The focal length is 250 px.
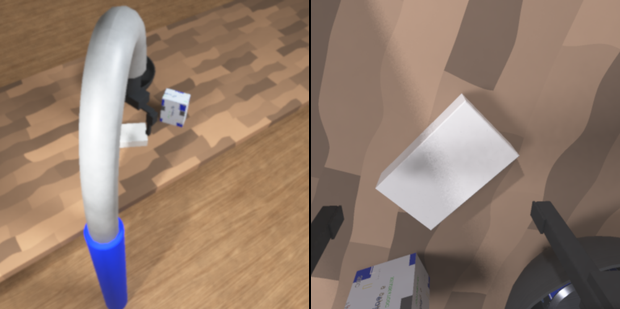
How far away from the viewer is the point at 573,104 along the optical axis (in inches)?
8.36

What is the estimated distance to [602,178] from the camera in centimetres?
24.6

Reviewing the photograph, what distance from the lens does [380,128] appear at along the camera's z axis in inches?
7.92

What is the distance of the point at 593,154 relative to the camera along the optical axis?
9.22 inches

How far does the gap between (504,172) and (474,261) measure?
10.9cm

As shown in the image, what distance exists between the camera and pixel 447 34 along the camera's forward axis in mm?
180

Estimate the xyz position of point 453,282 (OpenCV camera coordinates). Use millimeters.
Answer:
(-13, 141, 281)

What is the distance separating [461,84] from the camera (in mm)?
195

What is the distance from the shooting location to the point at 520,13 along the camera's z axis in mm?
180

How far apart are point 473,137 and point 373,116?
8.2 cm

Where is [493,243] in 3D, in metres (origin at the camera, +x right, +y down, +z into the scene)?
(0.028, 0.091, 0.264)

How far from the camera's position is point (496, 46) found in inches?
7.36

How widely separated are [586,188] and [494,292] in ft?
0.507

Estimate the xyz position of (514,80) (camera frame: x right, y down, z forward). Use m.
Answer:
(0.038, -0.057, 0.199)

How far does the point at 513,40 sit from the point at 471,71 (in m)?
0.036

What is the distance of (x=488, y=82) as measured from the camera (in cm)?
19.7
